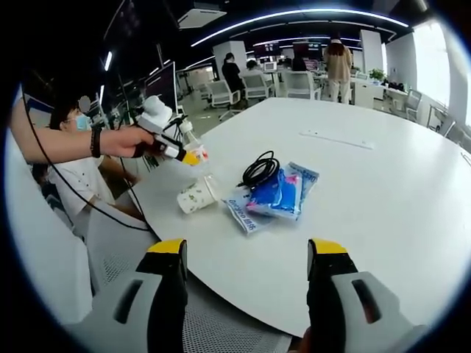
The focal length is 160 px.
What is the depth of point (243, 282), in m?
0.208
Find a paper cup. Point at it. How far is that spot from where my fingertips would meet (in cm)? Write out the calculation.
Where the fingertips would meet: at (255, 235), depth ≈ 12.8 cm
Paper cup: at (196, 196), depth ≈ 32.4 cm
Ahead = object depth − fingertip depth = 32.4 − 12.8 = 19.6 cm
Right of the fingertips ≈ -11.1 cm
Down from the fingertips ≈ -0.1 cm
Distance = √(ahead² + right² + down²) = √(19.6² + (-11.1)² + (-0.1)²) = 22.5 cm
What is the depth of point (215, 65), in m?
4.650
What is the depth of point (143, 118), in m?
0.268
